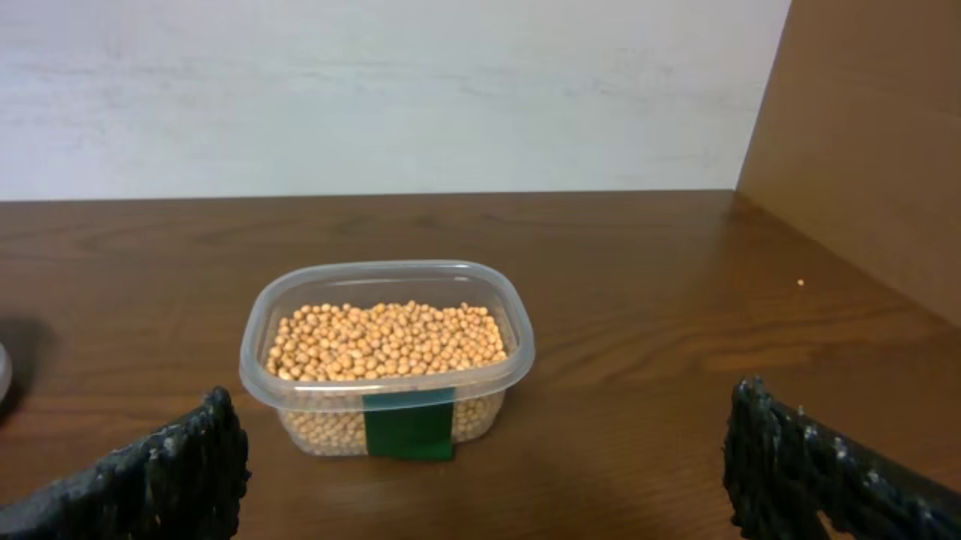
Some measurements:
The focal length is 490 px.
the beans at (382, 344) approach depth from fingertips: 6.3 inches
the beans at (382, 344) left/right from fingers: Left 2.1 inches
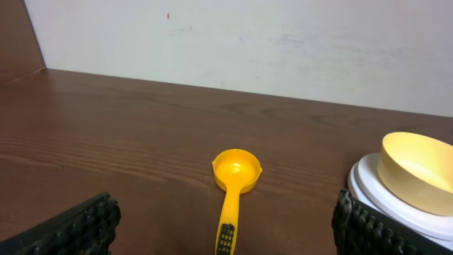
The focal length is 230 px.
the yellow long-handled scoop at (233, 178) approach depth from fingertips: 7.3 inches
the yellow long-handled scoop at (233, 178) left/right from fingers: Right 0.3 inches
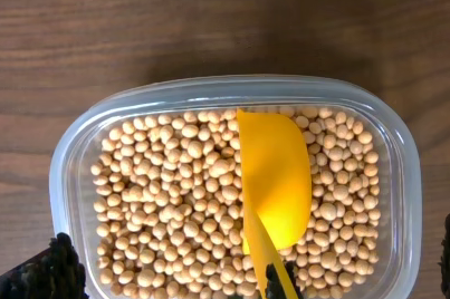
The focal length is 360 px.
the scoop at (274, 185) approach depth from fingertips: 2.0 inches
the scoop at (274, 185) left/right from fingers: Right 0.4 inches
